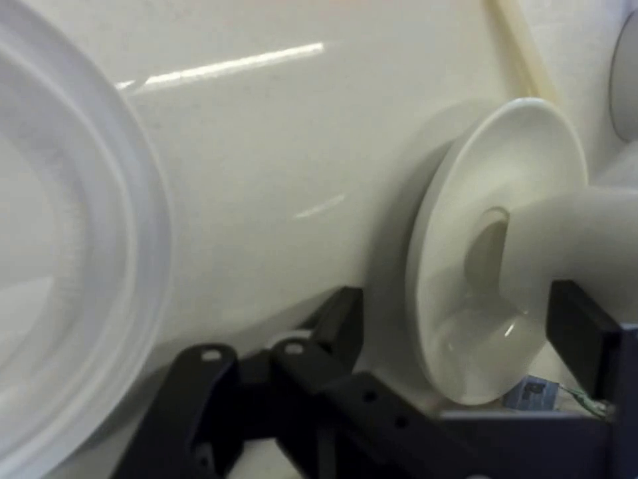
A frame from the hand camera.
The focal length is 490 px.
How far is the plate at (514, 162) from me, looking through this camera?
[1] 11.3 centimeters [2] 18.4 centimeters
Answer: 2
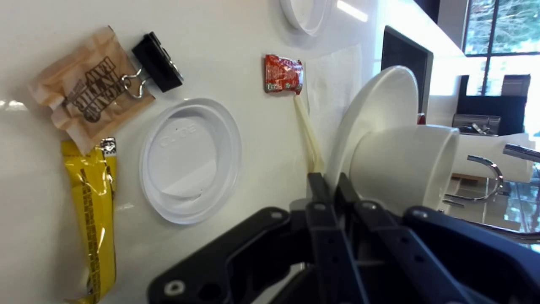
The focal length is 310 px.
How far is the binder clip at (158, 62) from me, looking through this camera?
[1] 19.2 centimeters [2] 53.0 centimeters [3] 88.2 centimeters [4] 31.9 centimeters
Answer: 1
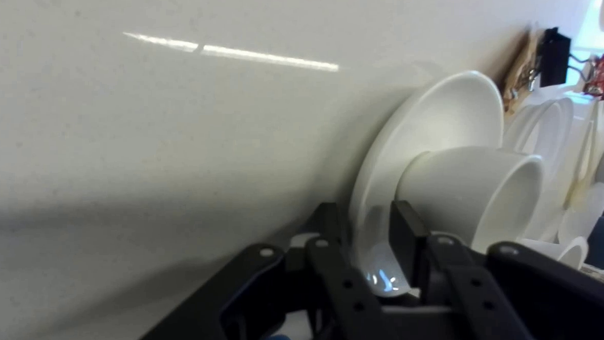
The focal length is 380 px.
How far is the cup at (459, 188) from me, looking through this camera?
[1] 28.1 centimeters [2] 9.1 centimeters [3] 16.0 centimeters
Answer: 3
